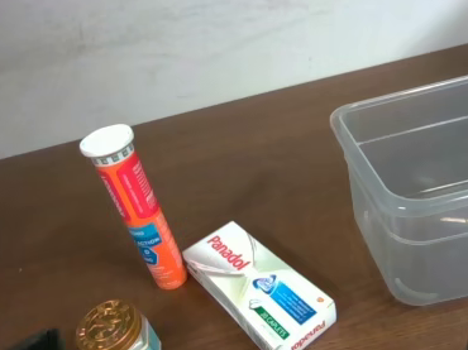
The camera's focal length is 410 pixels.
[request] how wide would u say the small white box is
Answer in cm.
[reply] Around 5.1 cm.
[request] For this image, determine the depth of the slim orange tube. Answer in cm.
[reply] Around 25.5 cm.
